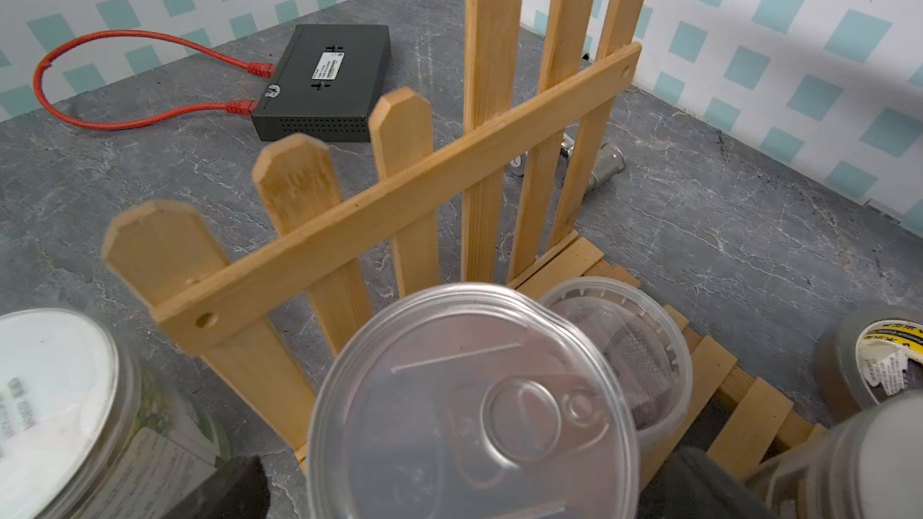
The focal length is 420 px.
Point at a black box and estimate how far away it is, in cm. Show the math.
Pixel: (319, 100)
Edges: (269, 82), (382, 83)
Size in pixels = √((382 − 269)² + (83 − 82)²) = 113 px
Physical size ≈ 10.5 cm
Distance from the camera = focal length × physical size ÷ size in pixels = 420 × 10.5 ÷ 113 = 39.0 cm
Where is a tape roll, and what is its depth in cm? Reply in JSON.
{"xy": [892, 350], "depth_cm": 25.9}
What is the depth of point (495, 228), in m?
0.213
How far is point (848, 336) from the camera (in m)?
0.260
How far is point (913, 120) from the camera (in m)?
0.335
